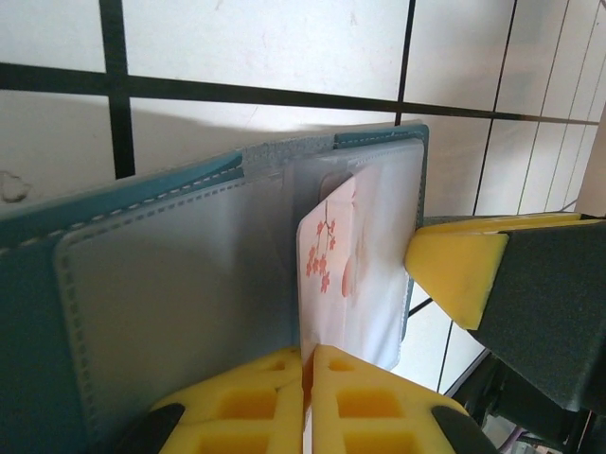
The distance separating point column 226, row 119 and the credit card at column 328, row 255 is roughly 1.7 inches.
Of point column 512, row 21 and the credit card at column 328, row 255, the camera is closer to the credit card at column 328, row 255.
The range from the camera to point column 103, row 119 is 2.7 inches.
